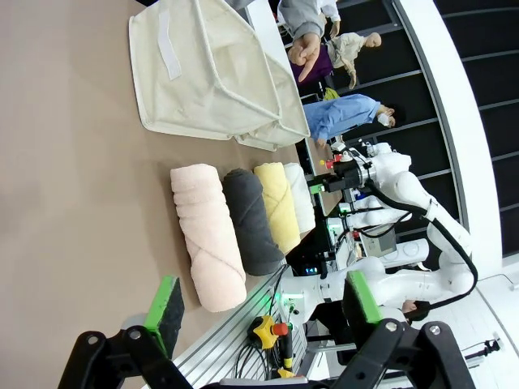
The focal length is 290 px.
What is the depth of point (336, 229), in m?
2.092
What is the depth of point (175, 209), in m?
0.435
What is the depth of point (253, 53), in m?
0.613
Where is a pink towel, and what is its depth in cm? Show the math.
Location: (206, 223)
Edge pixels: (191, 165), (226, 309)
Span in the image = √((226 − 191)² + (309 − 165)²) = 148 px
Real span ≈ 21.1 cm
Depth = focal length × real span ÷ span in the image = 290 × 21.1 ÷ 148 = 41.3 cm
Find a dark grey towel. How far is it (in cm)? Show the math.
Location: (262, 257)
Edge pixels: (238, 168), (266, 273)
Span in the image = √((266 − 238)² + (273 − 168)²) = 109 px
Real span ≈ 20.6 cm
Depth = focal length × real span ÷ span in the image = 290 × 20.6 ÷ 109 = 54.8 cm
